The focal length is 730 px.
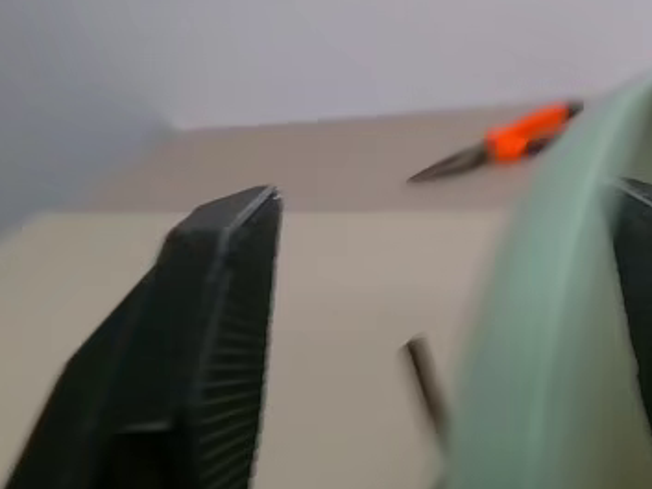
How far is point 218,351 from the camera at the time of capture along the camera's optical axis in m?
0.07

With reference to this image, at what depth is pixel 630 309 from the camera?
92 millimetres

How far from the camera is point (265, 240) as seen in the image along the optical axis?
0.09 m

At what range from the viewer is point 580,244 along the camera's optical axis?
0.10m

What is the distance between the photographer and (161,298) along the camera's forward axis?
0.07m

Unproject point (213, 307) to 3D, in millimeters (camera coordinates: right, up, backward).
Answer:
(-10, -6, -69)

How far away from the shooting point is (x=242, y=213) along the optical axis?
0.275 feet

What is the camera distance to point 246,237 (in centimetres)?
8.0

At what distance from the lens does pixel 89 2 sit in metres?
0.82

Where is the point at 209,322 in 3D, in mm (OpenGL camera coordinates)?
(-10, -7, -68)

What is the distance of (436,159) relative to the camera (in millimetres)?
625
